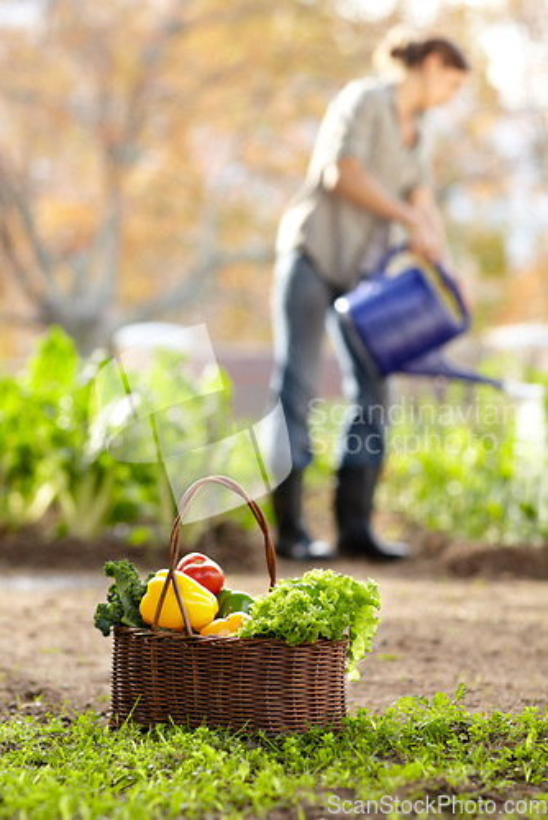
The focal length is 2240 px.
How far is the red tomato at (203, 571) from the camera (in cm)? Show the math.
Endpoints: (180, 559), (223, 588)
Physical span: about 10.2 cm
Span in the image = sqrt((223 - 180)^2 + (588 - 559)^2) = 52 px
Depth = focal length * physical span / span in the image = 2240 * 10.2 / 52 = 439.4 cm
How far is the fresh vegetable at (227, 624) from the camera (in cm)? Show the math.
Endpoints: (200, 635), (249, 616)
Physical span: about 9.7 cm
Span in the image = sqrt((249 - 200)^2 + (635 - 616)^2) = 53 px
Depth = focal length * physical span / span in the image = 2240 * 9.7 / 53 = 410.0 cm
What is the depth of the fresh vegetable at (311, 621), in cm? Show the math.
Endpoints: (253, 600), (371, 647)
Physical span: about 22.8 cm
Span in the image = sqrt((371 - 253)^2 + (647 - 600)^2) = 127 px
Depth = focal length * physical span / span in the image = 2240 * 22.8 / 127 = 402.1 cm
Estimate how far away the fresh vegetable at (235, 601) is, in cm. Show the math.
Endpoints: (217, 600), (253, 600)
Physical span: about 7.0 cm
Span in the image = 253 - 217 = 36 px
Depth = focal length * physical span / span in the image = 2240 * 7.0 / 36 = 435.6 cm
